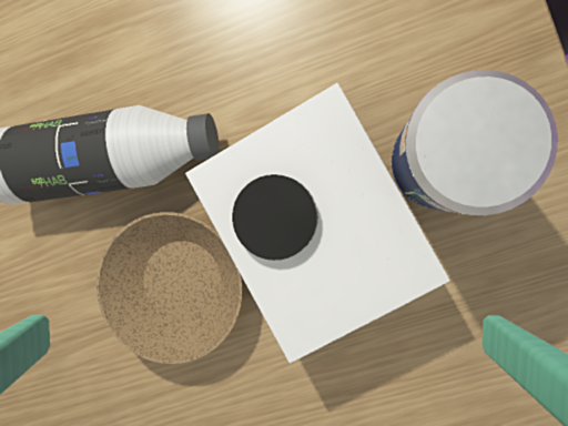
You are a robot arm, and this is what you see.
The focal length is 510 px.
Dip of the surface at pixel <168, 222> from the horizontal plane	56 degrees
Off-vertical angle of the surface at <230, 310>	35 degrees
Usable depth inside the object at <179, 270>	1.1 inches
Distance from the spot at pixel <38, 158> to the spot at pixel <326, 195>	7.5 inches
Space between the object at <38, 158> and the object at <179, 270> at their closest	0.8 inches
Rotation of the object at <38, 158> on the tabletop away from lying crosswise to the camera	7 degrees
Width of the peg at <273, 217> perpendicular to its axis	2.0 inches
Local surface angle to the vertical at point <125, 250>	36 degrees
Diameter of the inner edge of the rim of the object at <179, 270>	3.9 inches
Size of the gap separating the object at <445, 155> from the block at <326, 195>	0.2 inches
